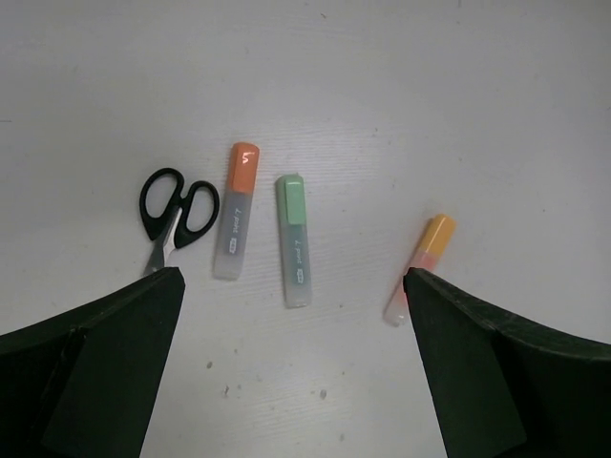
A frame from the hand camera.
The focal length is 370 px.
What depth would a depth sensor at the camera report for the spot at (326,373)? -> 34.6 cm
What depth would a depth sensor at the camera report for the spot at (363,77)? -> 37.0 cm
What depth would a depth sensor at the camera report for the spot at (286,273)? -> 33.3 cm
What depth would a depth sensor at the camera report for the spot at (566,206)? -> 43.4 cm
